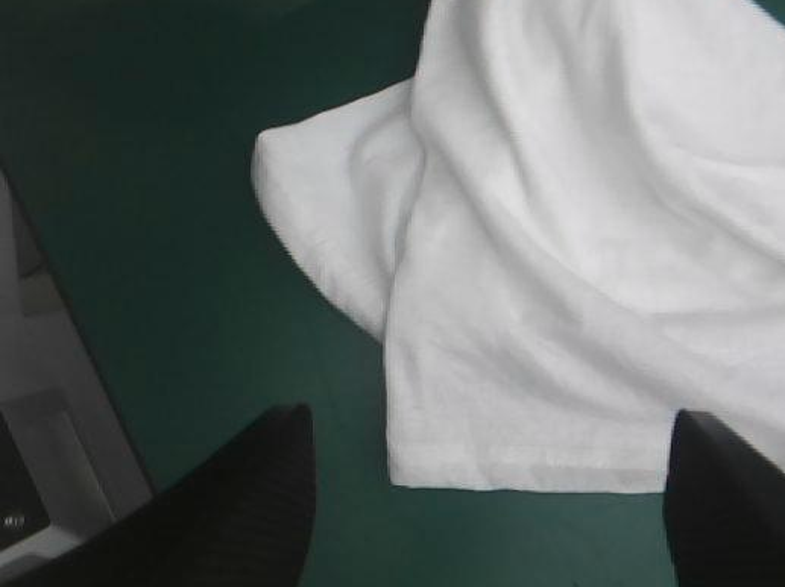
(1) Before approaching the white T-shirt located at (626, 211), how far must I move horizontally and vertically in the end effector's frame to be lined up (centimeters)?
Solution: right: 6.4 cm / down: 2.9 cm
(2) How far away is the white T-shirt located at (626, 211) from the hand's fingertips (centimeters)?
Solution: 24.6 cm
